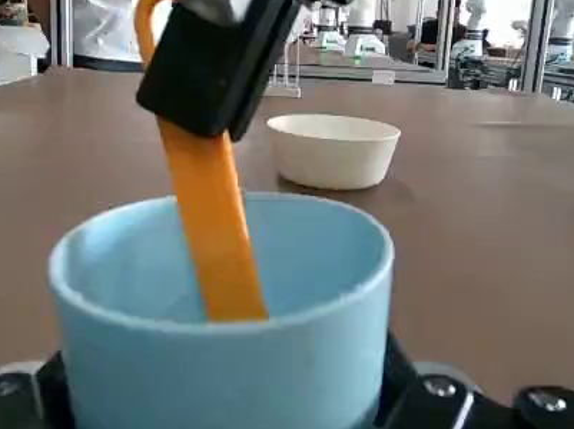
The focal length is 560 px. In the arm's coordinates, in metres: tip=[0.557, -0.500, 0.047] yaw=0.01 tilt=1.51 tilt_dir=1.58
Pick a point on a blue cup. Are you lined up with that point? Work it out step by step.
Blue cup: at (226, 355)
Spot straight below the gripper: (242, 320)
Offset right in the image ≈ 0.001 m
Offset up in the image ≈ -0.066 m
Image right, in the arm's axes = (cos(yaw), sin(yaw)) = (cos(0.01), sin(0.01)) = (1.000, 0.010)
Image up, in the arm's axes = (-sin(yaw), cos(yaw)) = (-0.010, 1.000)
Move = offset right × image right + offset up × image up = 0.001 × (1.000, 0.010) + (-0.066) × (-0.010, 1.000) = (0.002, -0.066) m
New position = tip + move = (0.557, -0.500) + (0.002, -0.066) = (0.559, -0.566) m
Length of the move = √(0.002² + (-0.066)²) = 0.066 m
Lined up (within 0.02 m)? 0.066 ≥ 0.02, so no
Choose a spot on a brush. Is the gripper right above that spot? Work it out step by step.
Brush: at (211, 218)
Spot straight below the gripper: (242, 320)
Offset right in the image ≈ -0.007 m
Offset up in the image ≈ -0.017 m (as if seen from straight overhead; perspective puts the point's pixel above the landing spot)
Image right, in the arm's axes = (cos(yaw), sin(yaw)) = (cos(0.01), sin(0.01)) = (1.000, 0.010)
Image up, in the arm's axes = (-sin(yaw), cos(yaw)) = (-0.010, 1.000)
Move = offset right × image right + offset up × image up = -0.007 × (1.000, 0.010) + (-0.017) × (-0.010, 1.000) = (-0.007, -0.017) m
New position = tip + move = (0.557, -0.500) + (-0.007, -0.017) = (0.550, -0.517) m
Length of the move = √((-0.007)² + (-0.017)²) = 0.018 m
Lined up (within 0.02 m)? 0.018 < 0.02, so yes
